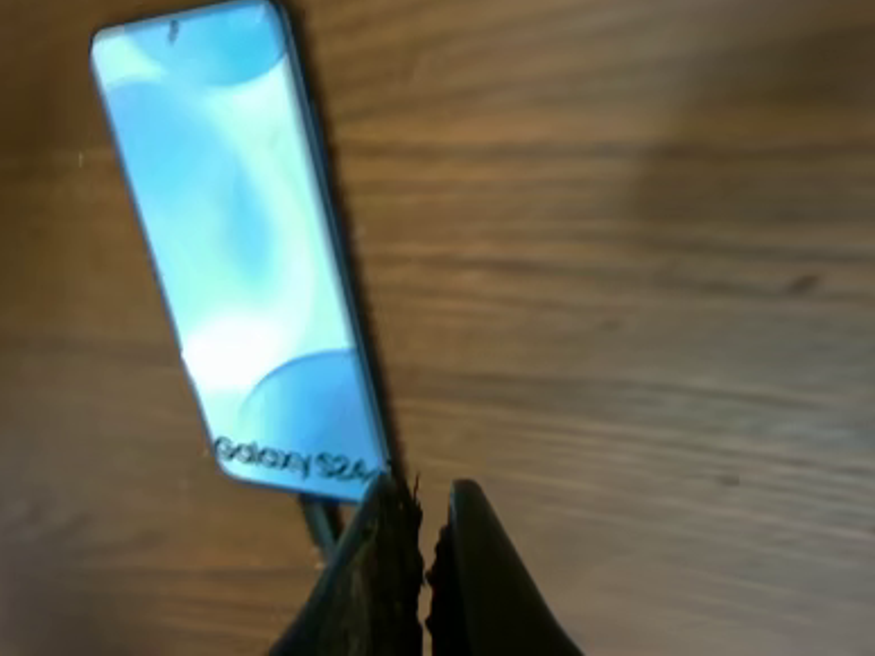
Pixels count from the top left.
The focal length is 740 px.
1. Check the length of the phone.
Tip to tip, the phone measures about 0.155 metres.
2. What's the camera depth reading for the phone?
Seen from the camera, the phone lies at a depth of 0.204 metres.
